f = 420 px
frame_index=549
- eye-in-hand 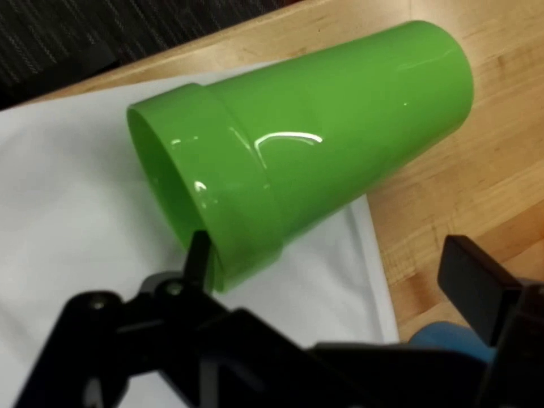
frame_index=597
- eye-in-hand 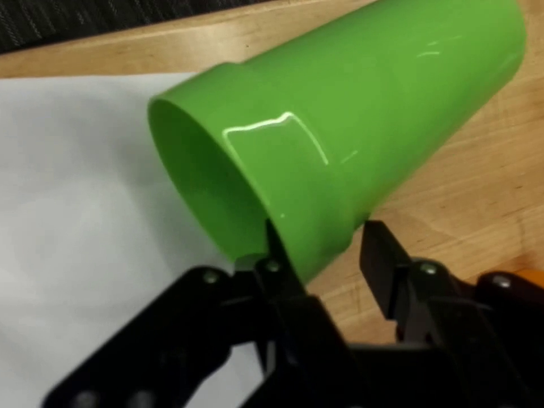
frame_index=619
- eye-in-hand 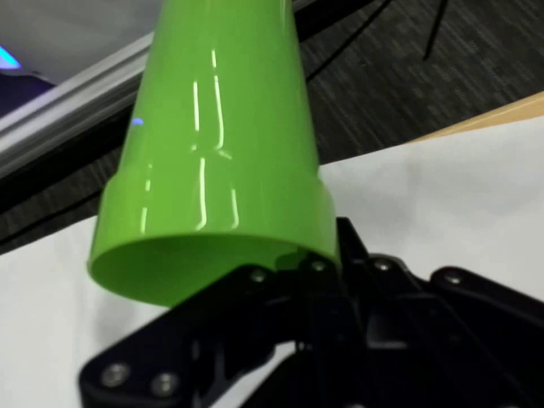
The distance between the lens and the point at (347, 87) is 1.427 m.
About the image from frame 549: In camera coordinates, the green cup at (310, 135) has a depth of 0.165 m.
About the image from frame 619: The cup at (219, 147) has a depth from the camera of 0.126 m.
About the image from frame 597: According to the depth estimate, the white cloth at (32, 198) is 0.182 m from the camera.
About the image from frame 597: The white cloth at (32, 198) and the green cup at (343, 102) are 0.142 m apart.
